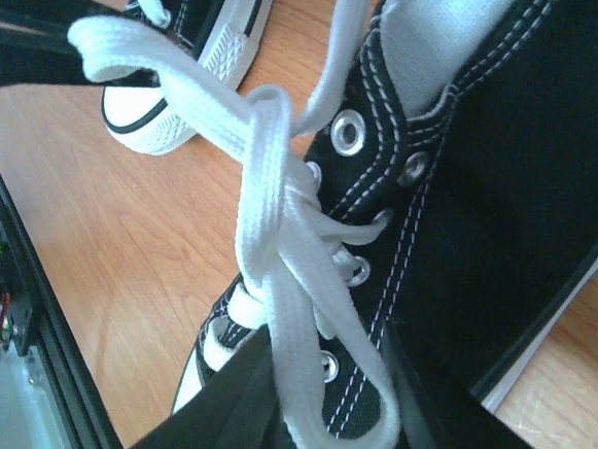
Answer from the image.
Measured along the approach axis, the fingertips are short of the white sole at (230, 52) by 12 cm.
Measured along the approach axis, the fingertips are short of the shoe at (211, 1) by 12 cm.
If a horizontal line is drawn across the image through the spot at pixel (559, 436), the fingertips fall above it.
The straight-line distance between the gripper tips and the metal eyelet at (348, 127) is 5 cm.
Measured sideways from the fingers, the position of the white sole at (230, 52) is 5 cm to the left.
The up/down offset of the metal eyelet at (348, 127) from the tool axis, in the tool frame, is 5 cm up.
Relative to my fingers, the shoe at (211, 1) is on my left.
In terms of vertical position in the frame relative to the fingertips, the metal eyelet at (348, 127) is further up.
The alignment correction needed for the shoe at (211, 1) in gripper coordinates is 5 cm to the left and 7 cm up.
